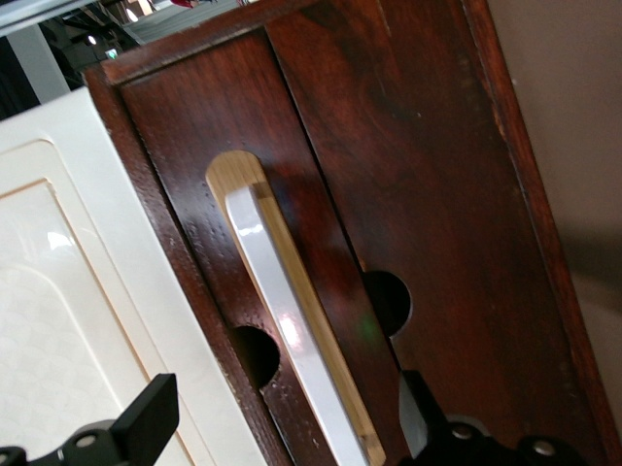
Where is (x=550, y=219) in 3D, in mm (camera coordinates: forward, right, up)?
(214, 135, 11)

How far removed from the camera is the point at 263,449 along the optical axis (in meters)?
0.23

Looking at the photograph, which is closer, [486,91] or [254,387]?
[486,91]

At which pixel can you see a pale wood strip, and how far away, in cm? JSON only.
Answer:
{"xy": [233, 174], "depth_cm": 19.9}

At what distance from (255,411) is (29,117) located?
20.3cm

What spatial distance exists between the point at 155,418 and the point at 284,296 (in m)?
0.07

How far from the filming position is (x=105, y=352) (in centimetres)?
21.6

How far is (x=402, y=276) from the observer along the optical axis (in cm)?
21.4

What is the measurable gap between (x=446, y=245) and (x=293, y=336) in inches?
3.94

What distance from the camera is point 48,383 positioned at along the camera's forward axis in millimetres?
218

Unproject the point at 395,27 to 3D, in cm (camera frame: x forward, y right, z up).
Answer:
(19.5, 4.2, 11.0)

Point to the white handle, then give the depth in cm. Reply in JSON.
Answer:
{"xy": [292, 335], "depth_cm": 18.4}

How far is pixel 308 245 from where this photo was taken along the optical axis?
21.0cm

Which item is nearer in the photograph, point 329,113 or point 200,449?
point 329,113

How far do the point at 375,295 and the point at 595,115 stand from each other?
13.3cm

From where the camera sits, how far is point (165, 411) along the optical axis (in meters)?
0.14

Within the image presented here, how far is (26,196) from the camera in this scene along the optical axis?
20.0 cm

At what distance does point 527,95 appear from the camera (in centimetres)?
19.5
